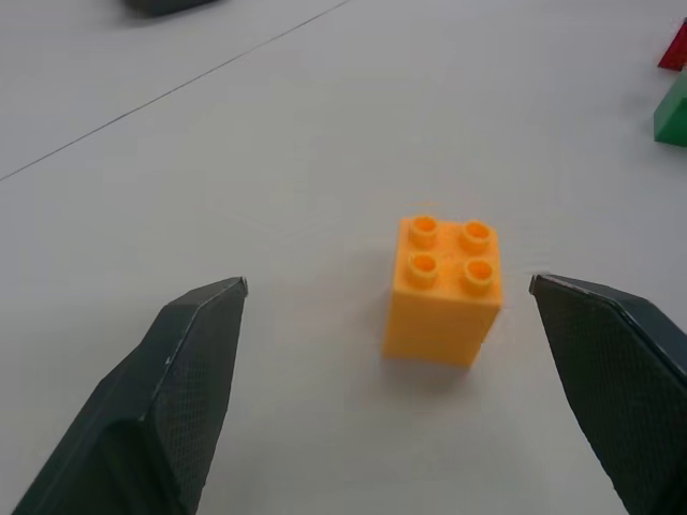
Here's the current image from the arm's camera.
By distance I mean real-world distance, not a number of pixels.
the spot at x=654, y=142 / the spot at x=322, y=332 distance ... 21.3 cm
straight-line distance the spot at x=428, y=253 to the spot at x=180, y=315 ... 7.3 cm
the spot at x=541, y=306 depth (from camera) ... 9.6 cm
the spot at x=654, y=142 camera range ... 22.5 cm
